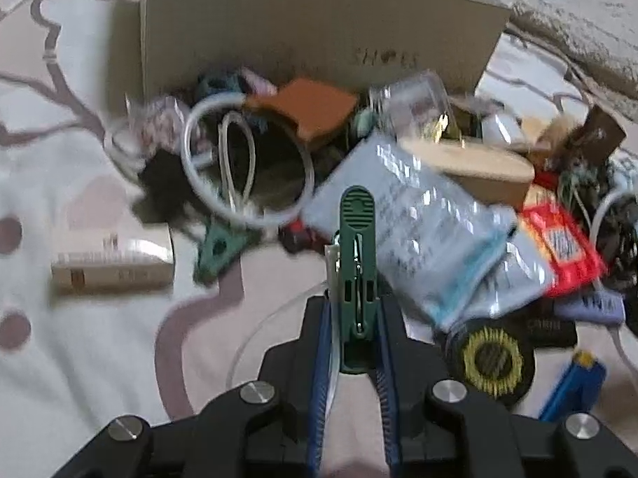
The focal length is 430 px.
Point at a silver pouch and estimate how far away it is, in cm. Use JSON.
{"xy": [424, 239], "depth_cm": 21.5}
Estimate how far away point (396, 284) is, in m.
0.21
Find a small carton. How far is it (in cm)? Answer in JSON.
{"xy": [112, 266], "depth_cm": 15.7}
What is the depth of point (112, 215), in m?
0.20
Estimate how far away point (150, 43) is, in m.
0.24
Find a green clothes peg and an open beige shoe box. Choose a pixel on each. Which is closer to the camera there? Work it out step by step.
Green clothes peg: at (355, 259), depth ≈ 11.7 cm
Open beige shoe box: at (311, 29), depth ≈ 28.0 cm
Compare the depths: 11.7 < 28.0
Closer to the camera: green clothes peg
